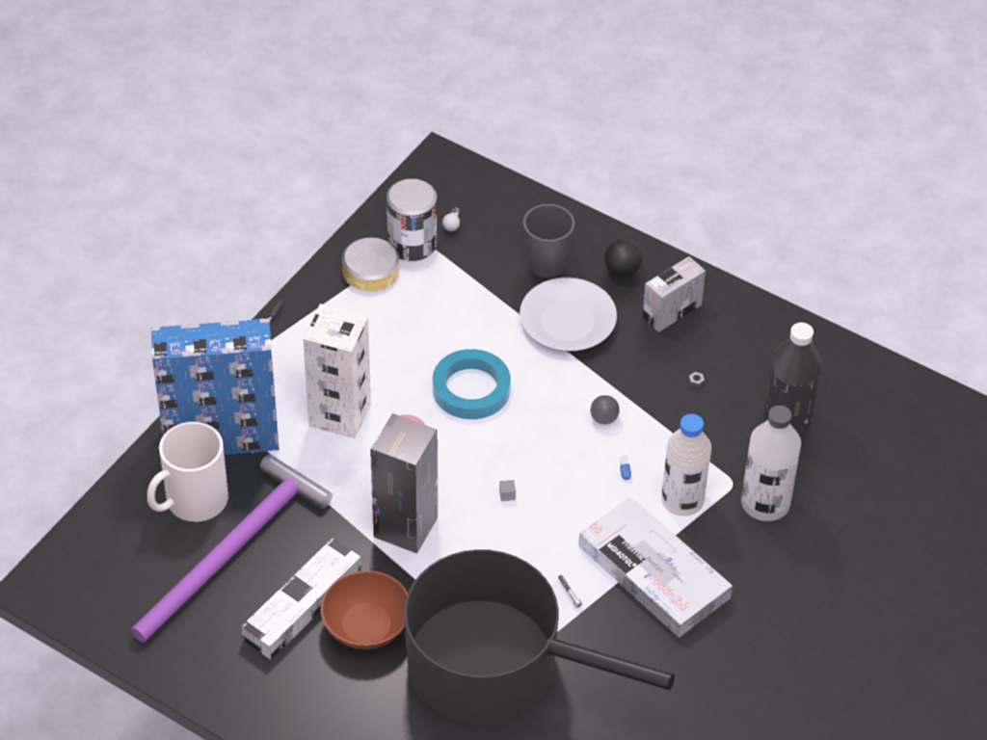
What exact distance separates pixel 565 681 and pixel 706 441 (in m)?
0.379

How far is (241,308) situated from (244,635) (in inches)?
52.56

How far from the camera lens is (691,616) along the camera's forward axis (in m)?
3.312

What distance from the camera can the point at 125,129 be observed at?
4837mm

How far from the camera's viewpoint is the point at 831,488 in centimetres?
349.3

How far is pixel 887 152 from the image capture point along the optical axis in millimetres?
4829

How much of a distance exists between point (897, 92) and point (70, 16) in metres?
1.670

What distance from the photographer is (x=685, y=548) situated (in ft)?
11.097

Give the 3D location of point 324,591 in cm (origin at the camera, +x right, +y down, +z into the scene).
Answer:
(-22.6, 29.6, 332.5)

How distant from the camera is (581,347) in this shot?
362.8 centimetres

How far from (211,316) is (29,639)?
0.748 meters

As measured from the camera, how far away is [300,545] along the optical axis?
341.4 centimetres

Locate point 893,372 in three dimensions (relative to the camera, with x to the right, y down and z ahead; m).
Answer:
(0.584, 0.004, 3.631)

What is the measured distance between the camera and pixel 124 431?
14.296ft

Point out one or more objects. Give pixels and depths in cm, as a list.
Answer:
- pot (493, 638): 331.6 cm
- block (507, 490): 345.4 cm

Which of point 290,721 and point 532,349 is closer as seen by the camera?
point 290,721
